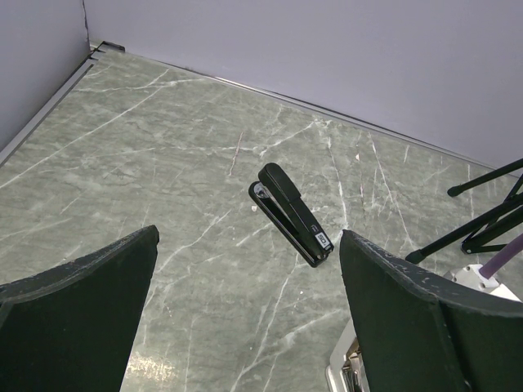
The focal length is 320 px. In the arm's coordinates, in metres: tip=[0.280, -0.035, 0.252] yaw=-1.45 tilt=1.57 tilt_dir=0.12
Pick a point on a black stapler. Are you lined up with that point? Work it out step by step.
Black stapler: pixel (288, 211)
Where the gripper would land, going straight down: (186, 356)
Offset right in the image ≈ 0.102 m
Offset up in the image ≈ 0.180 m
Image right, in the arm's axes = (cos(yaw), sin(yaw)) = (cos(-1.45), sin(-1.45)) = (0.121, -0.993)
Image up, in the arm's axes = (-sin(yaw), cos(yaw)) = (0.993, 0.121)
Move = offset right × image right + offset up × image up = 0.102 × (0.121, -0.993) + 0.180 × (0.993, 0.121) = (0.191, -0.080) m
Target = tip + move = (0.280, -0.035) + (0.191, -0.080) = (0.471, -0.115) m
Distance to move = √(0.191² + (-0.080)²) = 0.207 m
Lined up (within 0.02 m)? 0.207 ≥ 0.02, so no
